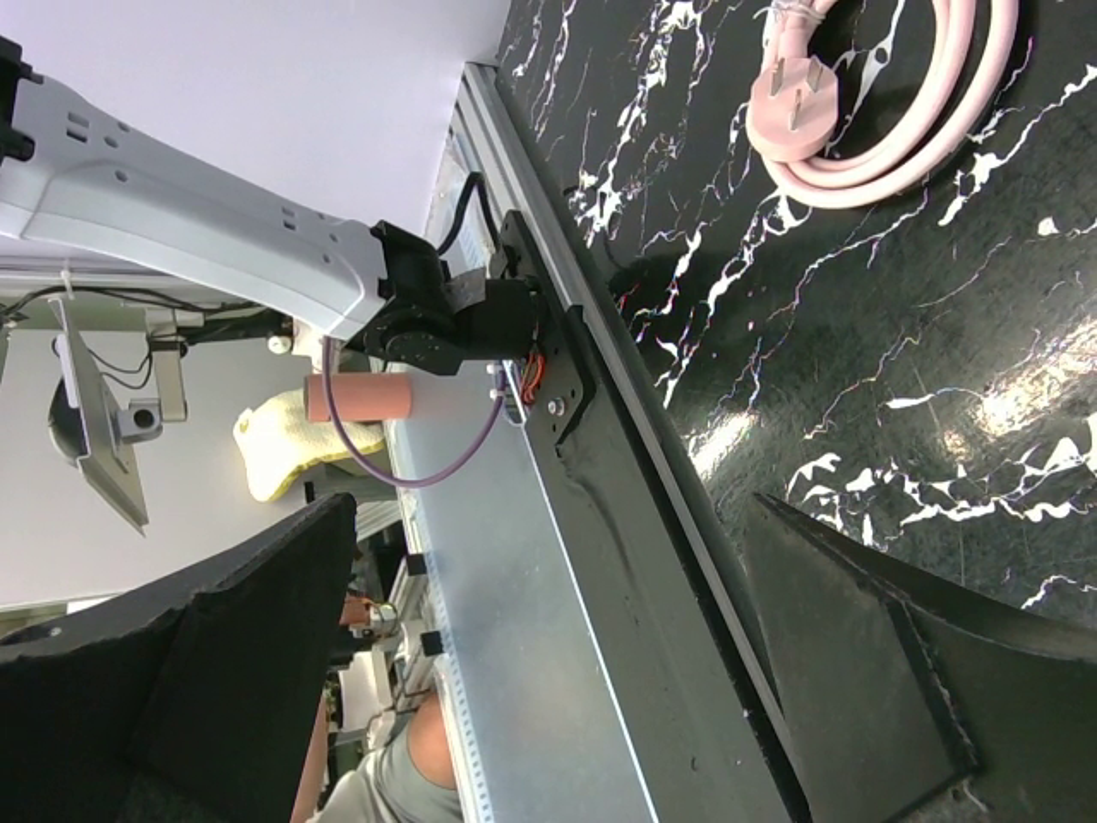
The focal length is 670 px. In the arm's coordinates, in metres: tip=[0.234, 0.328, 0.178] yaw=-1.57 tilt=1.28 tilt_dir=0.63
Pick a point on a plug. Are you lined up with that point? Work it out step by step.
Plug: at (794, 95)
Where the gripper would land if lowered vertically: (992, 476)
Error right in the picture ≈ -0.056 m
Error up in the picture ≈ 0.148 m
Picture right, in the arm's axes = (cos(yaw), sin(yaw)) = (cos(-1.57), sin(-1.57)) = (0.001, -1.000)
Picture up, in the arm's axes = (-sin(yaw), cos(yaw)) = (1.000, 0.001)
Move = error right × picture right + error up × picture up = -0.056 × (0.001, -1.000) + 0.148 × (1.000, 0.001) = (0.148, 0.056) m
Goal = tip + move = (0.234, 0.328) + (0.148, 0.056) = (0.382, 0.384) m
Length of the move = √(0.148² + 0.056²) = 0.158 m
Lined up (within 0.02 m)? 0.158 ≥ 0.02, so no
